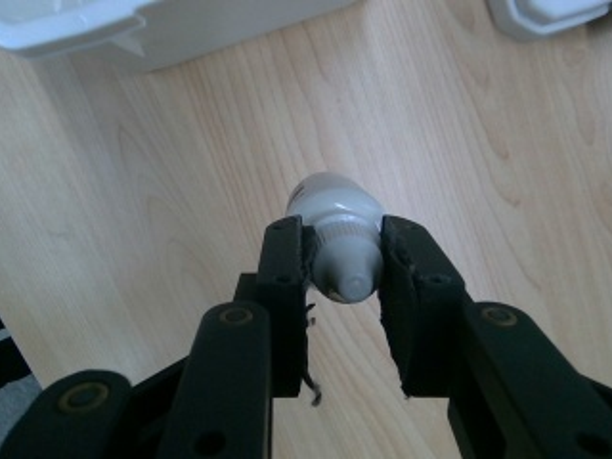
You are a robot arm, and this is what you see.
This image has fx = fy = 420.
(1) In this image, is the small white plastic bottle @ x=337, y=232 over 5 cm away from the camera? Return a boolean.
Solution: true
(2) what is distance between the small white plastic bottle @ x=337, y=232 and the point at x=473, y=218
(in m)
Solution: Looks like 0.203 m.
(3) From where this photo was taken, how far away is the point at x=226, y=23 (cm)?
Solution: About 20.5 cm from the camera.
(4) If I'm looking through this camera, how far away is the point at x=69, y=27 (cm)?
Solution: 12.4 cm, roughly.
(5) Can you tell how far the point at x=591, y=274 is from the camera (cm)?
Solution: The camera is 29.2 cm from the point at x=591, y=274.
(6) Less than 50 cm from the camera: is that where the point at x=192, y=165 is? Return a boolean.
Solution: true
